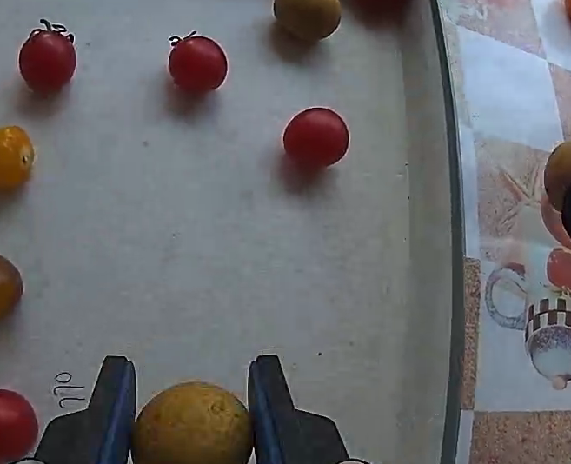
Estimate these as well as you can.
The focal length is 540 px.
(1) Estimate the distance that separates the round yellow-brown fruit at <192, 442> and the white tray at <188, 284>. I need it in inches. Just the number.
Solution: 3.3
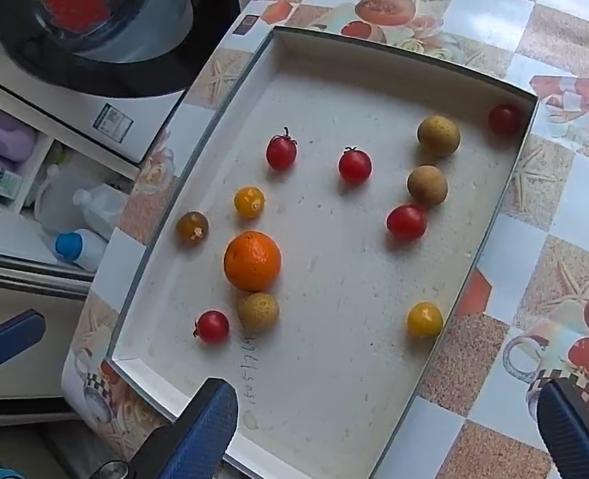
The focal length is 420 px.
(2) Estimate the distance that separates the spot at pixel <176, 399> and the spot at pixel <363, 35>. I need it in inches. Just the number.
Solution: 12.5
